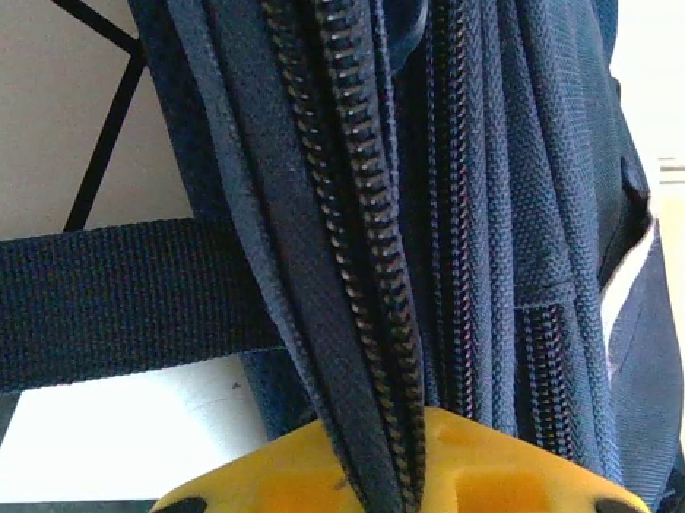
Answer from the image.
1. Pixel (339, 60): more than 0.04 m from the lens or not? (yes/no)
yes
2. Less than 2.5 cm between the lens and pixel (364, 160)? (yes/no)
no
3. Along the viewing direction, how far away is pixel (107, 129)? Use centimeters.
12.9
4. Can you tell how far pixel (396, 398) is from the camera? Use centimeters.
6.8
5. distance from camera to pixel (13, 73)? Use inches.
4.5
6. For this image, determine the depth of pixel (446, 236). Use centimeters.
9.1
